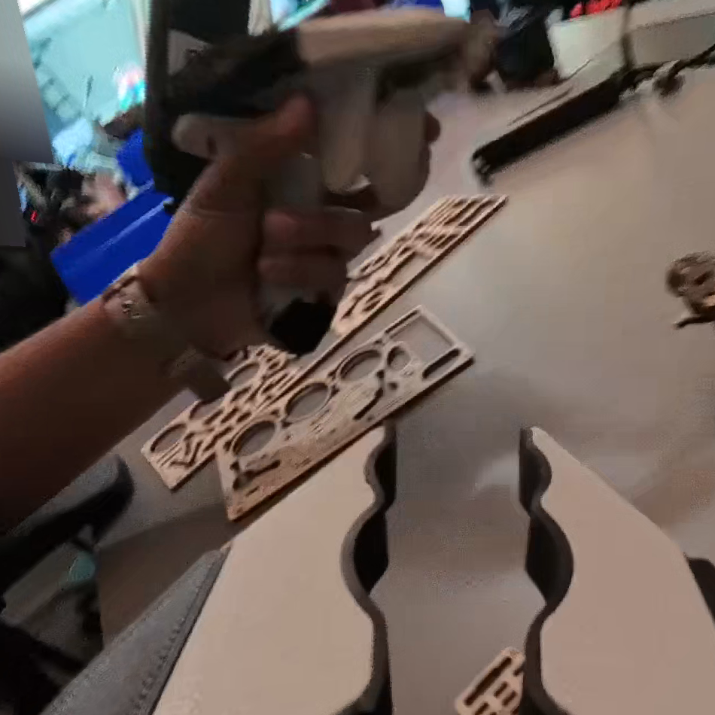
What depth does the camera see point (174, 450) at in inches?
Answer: 18.0 inches
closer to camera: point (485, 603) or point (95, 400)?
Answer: point (485, 603)
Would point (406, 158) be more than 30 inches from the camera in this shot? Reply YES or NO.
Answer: NO
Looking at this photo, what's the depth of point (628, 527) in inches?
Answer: 3.5 inches
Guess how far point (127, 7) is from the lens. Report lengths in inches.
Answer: 220.7 inches
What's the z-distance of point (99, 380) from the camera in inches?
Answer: 14.1 inches
